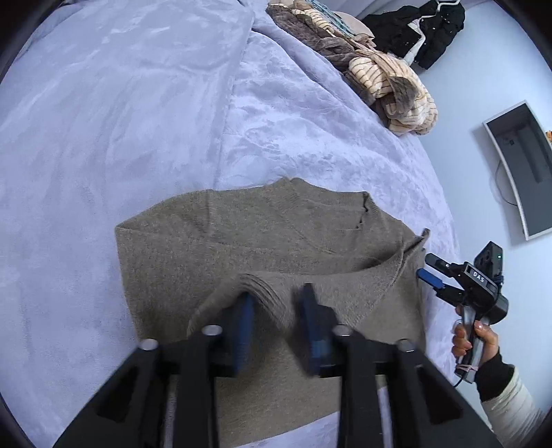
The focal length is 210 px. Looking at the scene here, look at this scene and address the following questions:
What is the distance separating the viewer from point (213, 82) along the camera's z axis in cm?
24.7

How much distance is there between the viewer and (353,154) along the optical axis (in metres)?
0.317

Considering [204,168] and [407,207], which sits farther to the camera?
[407,207]

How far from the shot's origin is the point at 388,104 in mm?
434

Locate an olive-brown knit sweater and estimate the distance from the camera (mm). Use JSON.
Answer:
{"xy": [262, 234], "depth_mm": 220}

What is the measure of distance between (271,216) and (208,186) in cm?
7.5

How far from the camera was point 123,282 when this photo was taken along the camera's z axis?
14.7 cm

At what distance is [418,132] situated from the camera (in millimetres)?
600

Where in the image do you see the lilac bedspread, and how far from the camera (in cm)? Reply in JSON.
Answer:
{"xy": [120, 114], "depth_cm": 16.8}

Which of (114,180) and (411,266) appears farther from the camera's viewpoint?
(411,266)

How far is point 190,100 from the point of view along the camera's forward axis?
22.2 centimetres

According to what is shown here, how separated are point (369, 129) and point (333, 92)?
11.9 cm

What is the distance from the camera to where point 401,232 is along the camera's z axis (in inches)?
13.22

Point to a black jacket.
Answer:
(424, 31)

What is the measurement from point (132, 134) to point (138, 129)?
0.010 m

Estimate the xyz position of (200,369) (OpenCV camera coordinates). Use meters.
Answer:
(-0.024, 0.042, 0.053)

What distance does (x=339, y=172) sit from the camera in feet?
0.972

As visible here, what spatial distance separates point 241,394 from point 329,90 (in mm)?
545

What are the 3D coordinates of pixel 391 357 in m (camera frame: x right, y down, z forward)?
(0.042, 0.045, 0.060)

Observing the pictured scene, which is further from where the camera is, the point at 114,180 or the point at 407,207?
the point at 407,207
